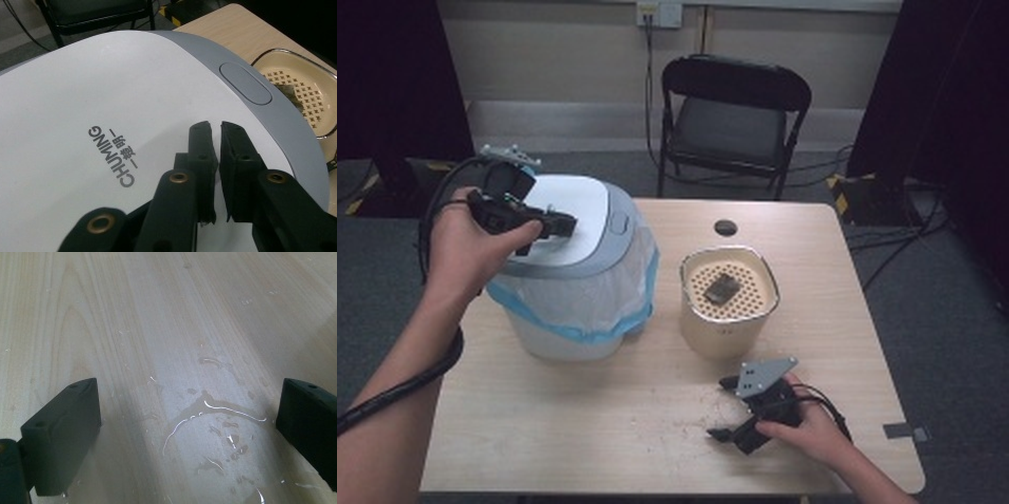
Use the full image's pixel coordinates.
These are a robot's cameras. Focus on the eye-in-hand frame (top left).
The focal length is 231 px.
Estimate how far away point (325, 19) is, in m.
1.254
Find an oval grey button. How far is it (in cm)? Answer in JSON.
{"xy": [245, 83], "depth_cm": 15.1}
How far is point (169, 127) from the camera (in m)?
0.109
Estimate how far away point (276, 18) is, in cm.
149.3
